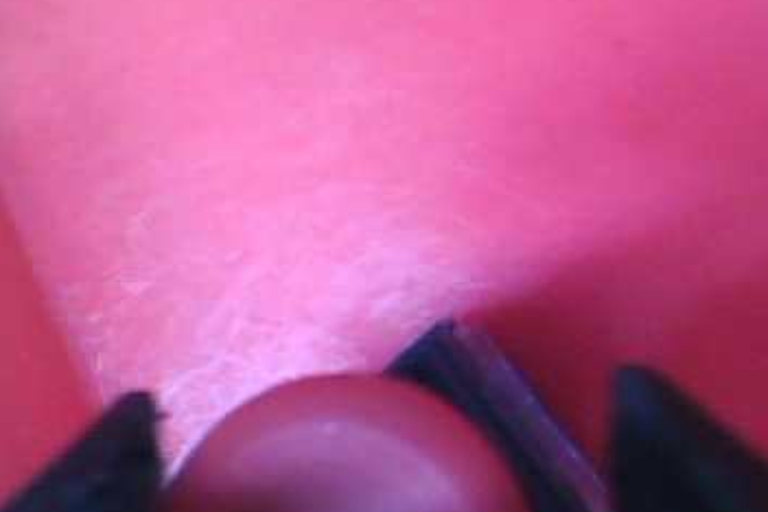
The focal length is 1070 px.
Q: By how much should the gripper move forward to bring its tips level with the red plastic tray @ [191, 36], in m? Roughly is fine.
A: Approximately 0.09 metres.
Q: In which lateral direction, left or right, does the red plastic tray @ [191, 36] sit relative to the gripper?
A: Left.
